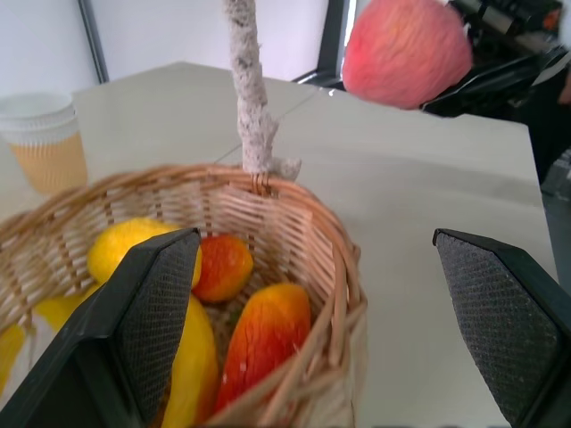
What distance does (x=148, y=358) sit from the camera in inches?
2.67

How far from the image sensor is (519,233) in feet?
1.150

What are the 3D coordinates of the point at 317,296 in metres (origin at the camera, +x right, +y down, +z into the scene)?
(0.020, 0.051, 0.220)

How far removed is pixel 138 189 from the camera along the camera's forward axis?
24.4cm

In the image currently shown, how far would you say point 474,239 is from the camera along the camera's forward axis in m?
0.082

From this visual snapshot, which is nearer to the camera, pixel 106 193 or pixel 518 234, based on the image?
pixel 106 193

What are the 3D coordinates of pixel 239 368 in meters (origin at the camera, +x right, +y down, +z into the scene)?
(-0.021, 0.072, 0.164)

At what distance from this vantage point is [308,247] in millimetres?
217

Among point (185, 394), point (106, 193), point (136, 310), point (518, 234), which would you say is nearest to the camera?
point (136, 310)

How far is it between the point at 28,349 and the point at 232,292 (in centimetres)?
11.5

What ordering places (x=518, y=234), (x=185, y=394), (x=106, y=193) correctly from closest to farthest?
(x=185, y=394) → (x=106, y=193) → (x=518, y=234)

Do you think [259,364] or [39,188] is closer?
[259,364]

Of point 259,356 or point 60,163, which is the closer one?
point 259,356

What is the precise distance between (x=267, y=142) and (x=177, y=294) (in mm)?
144

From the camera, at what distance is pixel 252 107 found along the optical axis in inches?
7.86

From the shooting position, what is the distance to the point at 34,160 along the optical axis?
1.143 ft

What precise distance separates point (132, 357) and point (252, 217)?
0.605 ft

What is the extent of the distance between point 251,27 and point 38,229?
0.173 meters

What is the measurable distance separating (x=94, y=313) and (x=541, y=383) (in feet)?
0.262

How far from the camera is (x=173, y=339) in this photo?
0.266 feet

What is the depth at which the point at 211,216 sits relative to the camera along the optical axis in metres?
0.259

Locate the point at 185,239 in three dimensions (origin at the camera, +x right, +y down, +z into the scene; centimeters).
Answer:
(-2.6, 0.6, 9.2)
